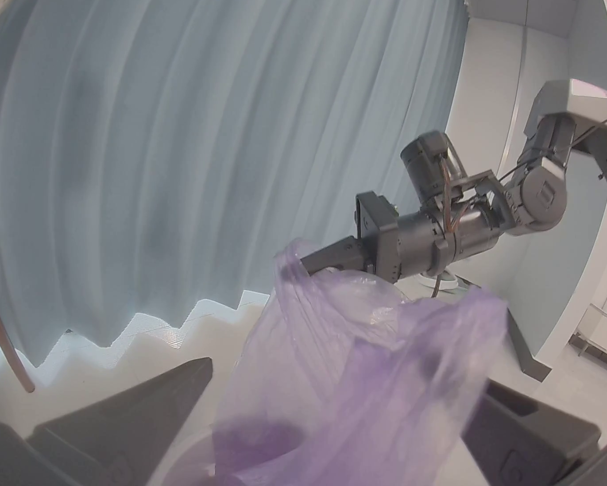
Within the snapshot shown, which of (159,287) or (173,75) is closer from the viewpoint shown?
(173,75)

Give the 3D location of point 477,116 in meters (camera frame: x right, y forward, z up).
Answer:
(1.513, 1.539, 1.116)

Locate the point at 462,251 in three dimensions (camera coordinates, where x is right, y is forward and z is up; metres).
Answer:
(0.162, 0.203, -0.008)

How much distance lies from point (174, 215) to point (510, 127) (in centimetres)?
243.2

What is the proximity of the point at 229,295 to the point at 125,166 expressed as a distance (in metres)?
0.49

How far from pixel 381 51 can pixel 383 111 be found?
254 mm

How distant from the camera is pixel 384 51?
71.8 cm

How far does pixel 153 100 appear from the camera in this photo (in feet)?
1.15

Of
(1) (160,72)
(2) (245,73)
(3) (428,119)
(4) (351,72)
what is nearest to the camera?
(1) (160,72)

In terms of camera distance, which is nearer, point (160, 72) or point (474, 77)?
point (160, 72)

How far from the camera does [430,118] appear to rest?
132.0 cm

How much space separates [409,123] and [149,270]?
1360 mm

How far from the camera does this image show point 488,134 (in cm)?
151.9

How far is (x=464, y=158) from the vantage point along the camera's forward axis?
1.67 m

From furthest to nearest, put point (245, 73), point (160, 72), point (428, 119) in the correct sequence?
1. point (428, 119)
2. point (245, 73)
3. point (160, 72)

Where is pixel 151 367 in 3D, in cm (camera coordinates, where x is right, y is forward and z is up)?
(-37.6, 45.8, -30.3)

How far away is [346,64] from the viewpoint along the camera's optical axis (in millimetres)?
620

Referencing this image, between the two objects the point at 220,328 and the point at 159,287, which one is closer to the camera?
the point at 159,287

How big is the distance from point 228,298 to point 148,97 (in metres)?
0.60

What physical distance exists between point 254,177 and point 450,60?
1.83 m

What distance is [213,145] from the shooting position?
0.49 m

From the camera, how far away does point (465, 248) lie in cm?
20.3

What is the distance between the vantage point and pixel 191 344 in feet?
2.00
